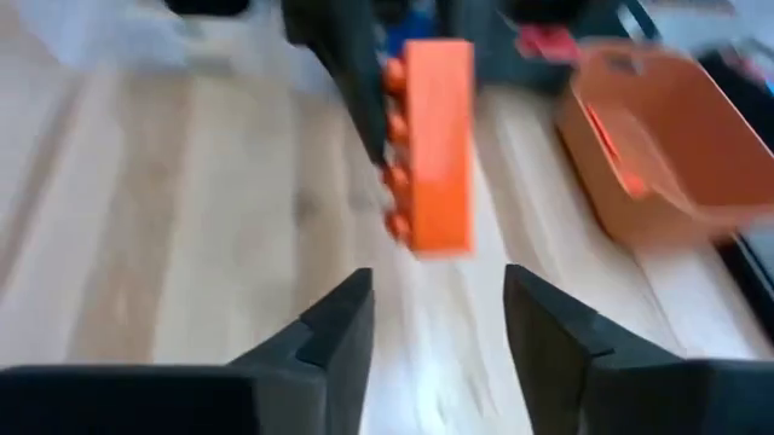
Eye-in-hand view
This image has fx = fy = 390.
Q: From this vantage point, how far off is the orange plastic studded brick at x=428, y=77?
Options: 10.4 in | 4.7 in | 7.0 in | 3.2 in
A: 4.7 in
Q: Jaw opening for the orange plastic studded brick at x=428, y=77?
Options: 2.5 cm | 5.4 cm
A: 2.5 cm
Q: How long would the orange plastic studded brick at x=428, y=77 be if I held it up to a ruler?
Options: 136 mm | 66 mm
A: 66 mm
